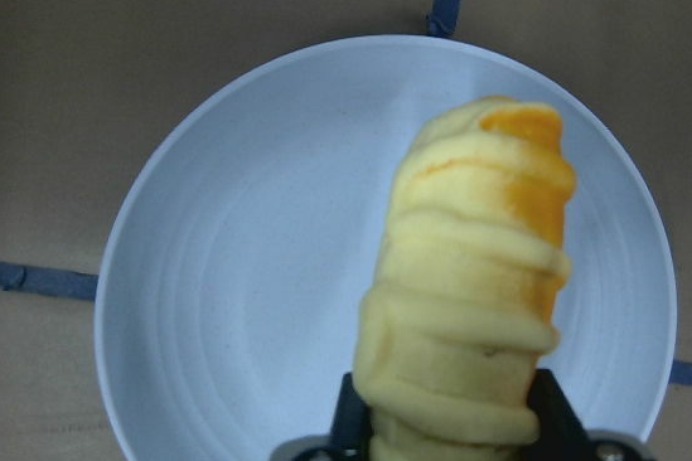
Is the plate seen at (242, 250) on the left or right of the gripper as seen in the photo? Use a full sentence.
Relative to the end effector, the plate falls on the left.
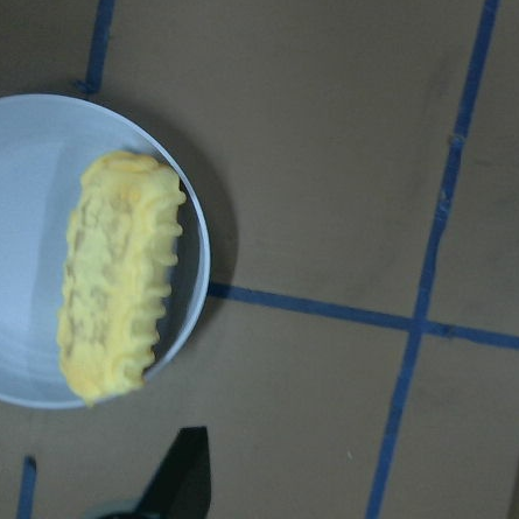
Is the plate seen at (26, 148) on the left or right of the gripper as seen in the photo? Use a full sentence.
Relative to the end effector, the plate seen at (26, 148) falls on the left.
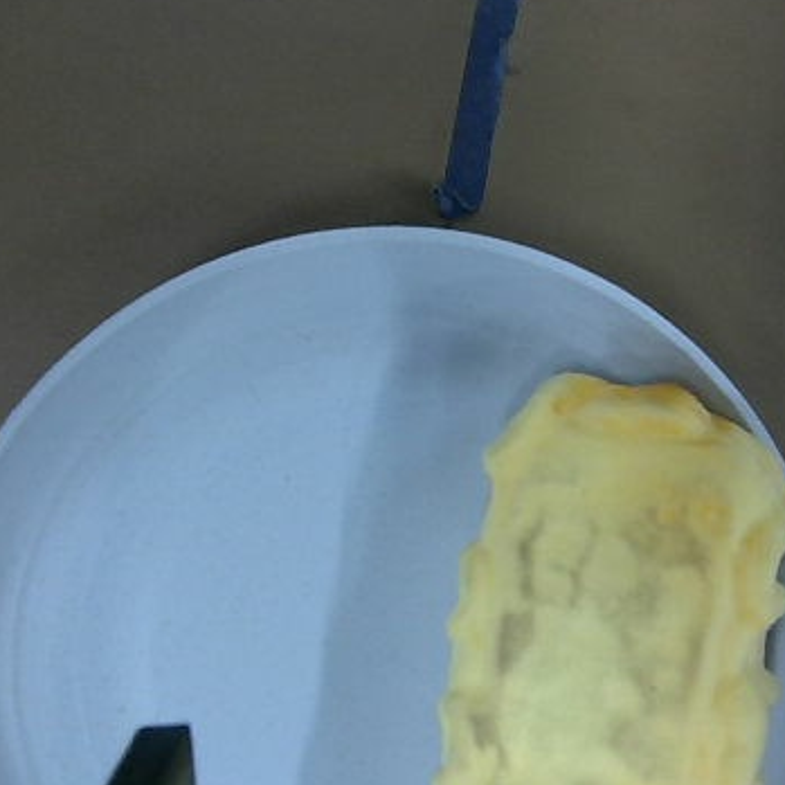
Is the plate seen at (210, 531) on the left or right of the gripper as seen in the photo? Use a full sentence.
Relative to the end effector, the plate falls on the left.
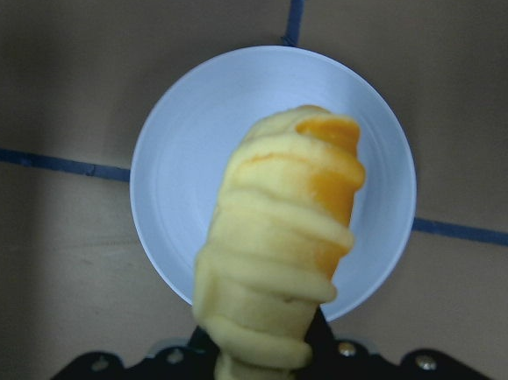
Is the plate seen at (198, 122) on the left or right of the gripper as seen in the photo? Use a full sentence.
Relative to the end effector, the plate falls on the left.
